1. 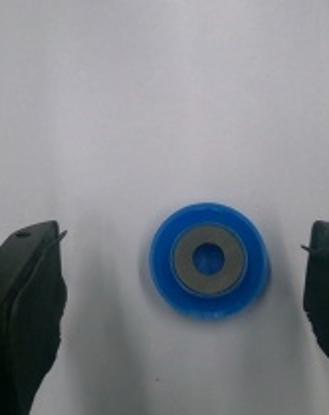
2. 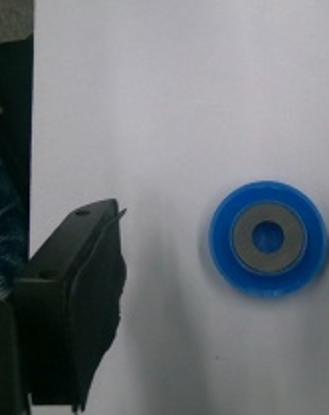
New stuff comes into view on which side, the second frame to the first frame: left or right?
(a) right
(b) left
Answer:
a
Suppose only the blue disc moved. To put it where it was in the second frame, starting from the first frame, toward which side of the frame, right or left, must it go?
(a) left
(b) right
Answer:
b
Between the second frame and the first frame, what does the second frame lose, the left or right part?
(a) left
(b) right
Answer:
b
